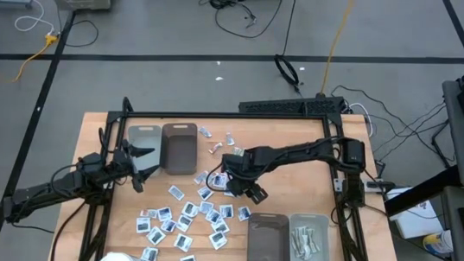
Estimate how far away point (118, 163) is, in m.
0.819
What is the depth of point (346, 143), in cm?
72.3
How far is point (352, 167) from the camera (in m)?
0.692
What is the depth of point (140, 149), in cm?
91.5
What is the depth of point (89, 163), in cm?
79.4
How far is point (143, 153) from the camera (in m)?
0.933
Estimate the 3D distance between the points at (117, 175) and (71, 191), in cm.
14.5
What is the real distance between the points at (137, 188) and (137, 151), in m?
0.133
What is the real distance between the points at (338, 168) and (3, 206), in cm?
100.9
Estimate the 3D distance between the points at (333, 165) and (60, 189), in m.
0.799
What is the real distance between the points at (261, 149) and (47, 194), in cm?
66.8
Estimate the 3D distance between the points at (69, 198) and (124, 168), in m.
0.241
